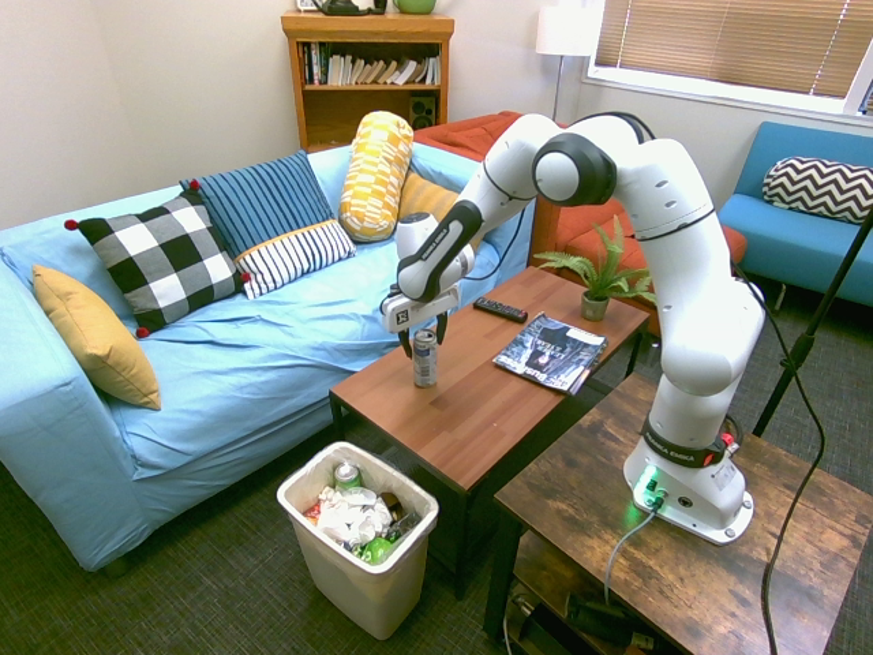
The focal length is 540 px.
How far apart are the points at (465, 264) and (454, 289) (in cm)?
17.4
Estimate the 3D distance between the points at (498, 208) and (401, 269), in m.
0.235
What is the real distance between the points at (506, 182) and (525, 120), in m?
0.097
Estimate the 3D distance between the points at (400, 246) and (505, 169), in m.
0.334
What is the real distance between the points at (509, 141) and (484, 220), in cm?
13.5
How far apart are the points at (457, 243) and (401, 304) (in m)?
0.284
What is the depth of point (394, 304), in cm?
118.9
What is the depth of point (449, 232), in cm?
95.7
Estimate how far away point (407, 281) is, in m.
1.046
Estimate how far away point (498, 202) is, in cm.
91.5
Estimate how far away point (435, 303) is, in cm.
125.7
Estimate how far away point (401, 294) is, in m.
1.202
